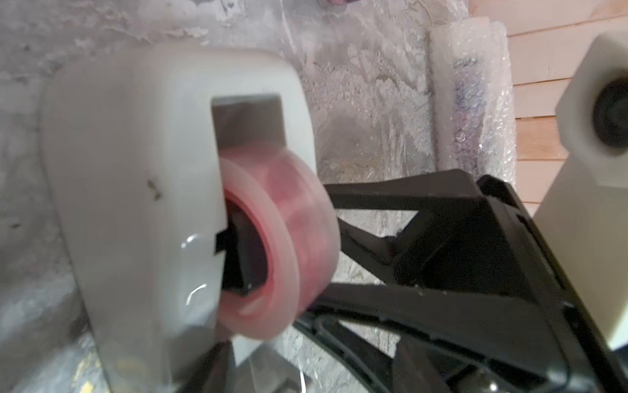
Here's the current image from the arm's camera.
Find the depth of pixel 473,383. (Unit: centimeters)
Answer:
11.1 centimeters
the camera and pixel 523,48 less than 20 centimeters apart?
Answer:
no
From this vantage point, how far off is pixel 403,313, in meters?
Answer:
0.103 meters
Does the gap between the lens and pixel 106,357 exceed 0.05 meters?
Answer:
yes
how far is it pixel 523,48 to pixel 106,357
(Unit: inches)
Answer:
22.9 inches
